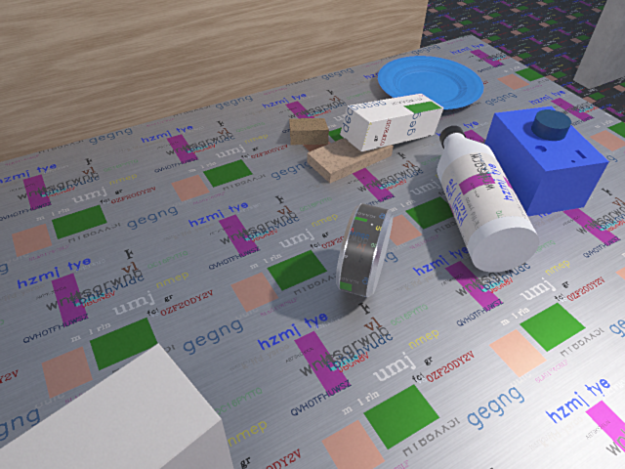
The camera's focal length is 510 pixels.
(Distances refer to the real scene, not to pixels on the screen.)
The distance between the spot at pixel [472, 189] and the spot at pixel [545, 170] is 83 millimetres.
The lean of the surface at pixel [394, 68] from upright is 76°.
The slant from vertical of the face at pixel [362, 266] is 28°.
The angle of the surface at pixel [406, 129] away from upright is 0°.
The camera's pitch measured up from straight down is 44°.
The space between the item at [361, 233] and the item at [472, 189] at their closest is 76 millimetres.
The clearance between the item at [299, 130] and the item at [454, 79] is 102 millimetres.
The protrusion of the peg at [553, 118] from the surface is 16 millimetres.
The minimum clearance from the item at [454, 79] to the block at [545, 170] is 95 millimetres.
